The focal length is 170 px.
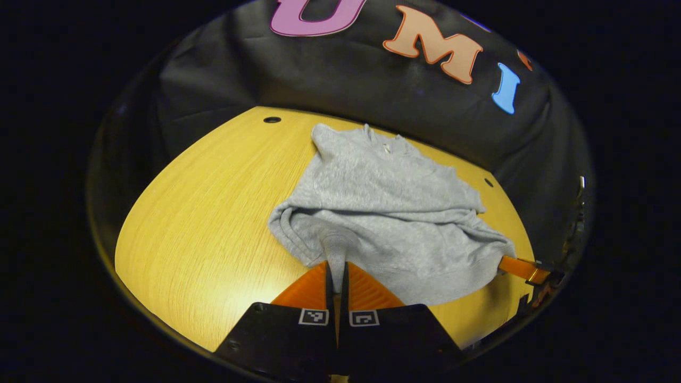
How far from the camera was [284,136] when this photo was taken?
0.369m

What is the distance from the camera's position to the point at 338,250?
0.519 feet

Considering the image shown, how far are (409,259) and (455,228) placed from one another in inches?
4.83

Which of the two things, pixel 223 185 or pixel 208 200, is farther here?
pixel 223 185

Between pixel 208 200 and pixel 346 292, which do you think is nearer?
pixel 346 292

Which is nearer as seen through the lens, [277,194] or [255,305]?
[255,305]

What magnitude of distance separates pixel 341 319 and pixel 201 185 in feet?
0.965

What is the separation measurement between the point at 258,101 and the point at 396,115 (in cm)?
47.7

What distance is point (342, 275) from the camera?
125mm

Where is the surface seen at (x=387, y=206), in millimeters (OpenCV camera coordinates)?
(67, 18, 236)

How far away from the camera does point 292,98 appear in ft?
1.505

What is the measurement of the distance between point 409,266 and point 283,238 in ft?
0.542

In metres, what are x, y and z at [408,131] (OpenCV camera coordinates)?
(0.231, -0.249, 0.511)

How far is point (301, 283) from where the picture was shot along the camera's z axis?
0.334ft

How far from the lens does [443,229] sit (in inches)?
9.66

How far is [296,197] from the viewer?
218mm

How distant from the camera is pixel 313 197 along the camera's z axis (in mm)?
224
